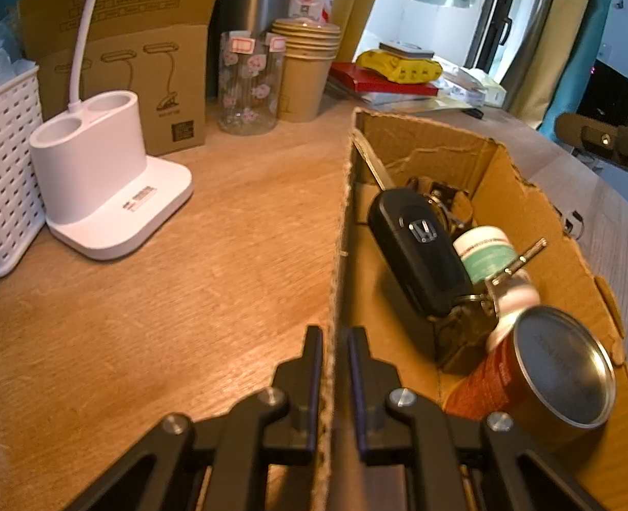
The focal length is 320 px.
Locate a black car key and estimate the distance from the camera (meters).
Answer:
(416, 250), 0.129 meters

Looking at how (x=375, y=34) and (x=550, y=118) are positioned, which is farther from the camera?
(x=375, y=34)

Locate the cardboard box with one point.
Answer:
(347, 235)

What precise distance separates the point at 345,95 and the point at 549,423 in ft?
1.486

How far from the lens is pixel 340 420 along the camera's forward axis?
0.125 meters

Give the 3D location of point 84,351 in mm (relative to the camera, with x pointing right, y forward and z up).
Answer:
(-118, 124, -48)

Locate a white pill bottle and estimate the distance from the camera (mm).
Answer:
[485,255], 150 mm

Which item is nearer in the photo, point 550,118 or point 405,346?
point 405,346

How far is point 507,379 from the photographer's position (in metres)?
0.084

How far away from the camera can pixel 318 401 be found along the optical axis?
7.7cm

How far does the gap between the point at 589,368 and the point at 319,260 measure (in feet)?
0.513

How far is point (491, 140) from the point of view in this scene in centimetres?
20.7

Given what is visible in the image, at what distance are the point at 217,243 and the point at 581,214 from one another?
1.423 feet

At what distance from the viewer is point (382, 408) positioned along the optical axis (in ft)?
0.242

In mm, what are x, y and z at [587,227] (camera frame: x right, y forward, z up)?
(344, 285, 37)

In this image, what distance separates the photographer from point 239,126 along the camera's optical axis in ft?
0.946

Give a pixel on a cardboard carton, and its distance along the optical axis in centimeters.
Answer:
[128,60], 17.8 centimeters

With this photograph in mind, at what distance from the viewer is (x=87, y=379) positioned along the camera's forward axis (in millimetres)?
114

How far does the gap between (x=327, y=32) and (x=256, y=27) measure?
3.38 inches

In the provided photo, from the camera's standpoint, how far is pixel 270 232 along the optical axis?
0.666 feet

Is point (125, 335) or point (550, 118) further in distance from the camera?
point (550, 118)

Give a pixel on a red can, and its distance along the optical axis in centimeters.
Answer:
(539, 382), 7.4 centimeters
